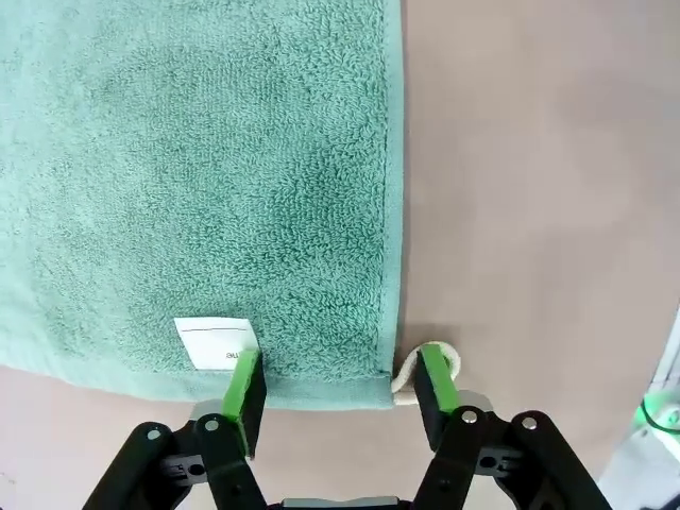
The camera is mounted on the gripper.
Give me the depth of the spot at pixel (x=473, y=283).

140 mm

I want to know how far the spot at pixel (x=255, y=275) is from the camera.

142 mm

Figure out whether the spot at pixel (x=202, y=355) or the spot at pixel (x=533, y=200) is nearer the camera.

the spot at pixel (x=533, y=200)

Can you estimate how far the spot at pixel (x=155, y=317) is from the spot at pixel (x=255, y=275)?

51 mm

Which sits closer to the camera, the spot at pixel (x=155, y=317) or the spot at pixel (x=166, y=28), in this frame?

the spot at pixel (x=166, y=28)

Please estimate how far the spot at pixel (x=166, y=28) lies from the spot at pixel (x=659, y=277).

233 mm

